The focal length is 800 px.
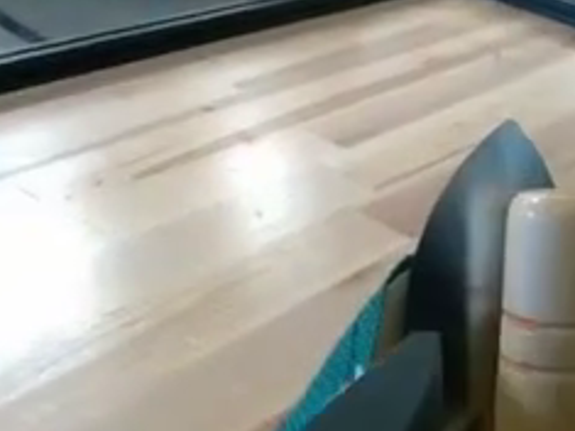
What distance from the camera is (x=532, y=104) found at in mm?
563

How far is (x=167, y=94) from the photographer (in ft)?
1.83

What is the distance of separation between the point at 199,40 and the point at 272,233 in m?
0.27

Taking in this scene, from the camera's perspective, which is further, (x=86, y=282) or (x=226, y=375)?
(x=86, y=282)

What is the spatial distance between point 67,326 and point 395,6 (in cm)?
50.5

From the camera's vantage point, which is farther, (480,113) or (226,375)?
(480,113)

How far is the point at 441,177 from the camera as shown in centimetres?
46.5

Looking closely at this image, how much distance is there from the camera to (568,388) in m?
0.10

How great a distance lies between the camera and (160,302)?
370mm

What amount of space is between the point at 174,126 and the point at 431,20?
30.5 cm

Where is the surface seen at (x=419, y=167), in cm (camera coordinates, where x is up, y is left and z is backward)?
(2.9, -8.0, -47.6)

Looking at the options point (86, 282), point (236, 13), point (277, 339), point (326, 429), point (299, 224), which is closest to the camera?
point (326, 429)

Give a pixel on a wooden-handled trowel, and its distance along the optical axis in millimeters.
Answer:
(546, 363), 98 millimeters

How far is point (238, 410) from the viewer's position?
12.32 inches

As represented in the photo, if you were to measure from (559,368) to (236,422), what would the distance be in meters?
0.22

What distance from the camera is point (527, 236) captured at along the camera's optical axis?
0.327 feet

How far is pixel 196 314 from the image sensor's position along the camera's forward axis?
361 mm

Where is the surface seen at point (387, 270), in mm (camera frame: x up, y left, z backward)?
(-27, -50, -388)
